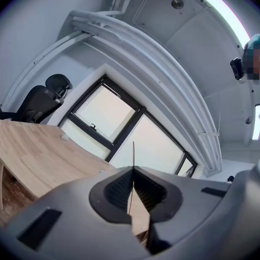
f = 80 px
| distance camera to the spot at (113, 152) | 1098 mm |
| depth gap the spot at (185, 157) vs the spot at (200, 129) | 547 mm |
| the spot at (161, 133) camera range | 1497 mm |
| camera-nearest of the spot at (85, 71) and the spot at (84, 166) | the spot at (84, 166) |
